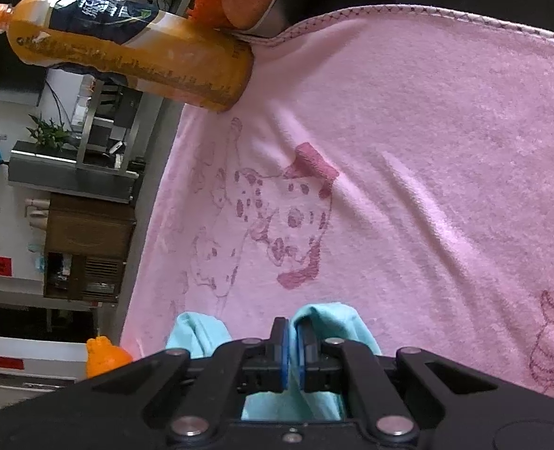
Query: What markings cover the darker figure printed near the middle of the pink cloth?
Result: Spots
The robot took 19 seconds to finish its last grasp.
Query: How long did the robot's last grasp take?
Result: It took 19 seconds.
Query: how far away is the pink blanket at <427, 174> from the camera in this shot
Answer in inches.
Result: 6.5 inches
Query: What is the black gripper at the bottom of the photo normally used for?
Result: It is used for grasping and picking up objects.
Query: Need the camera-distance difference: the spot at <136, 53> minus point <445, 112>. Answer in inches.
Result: 4.9 inches
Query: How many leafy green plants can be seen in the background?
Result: There is one leafy green plant.
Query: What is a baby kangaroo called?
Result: A joey
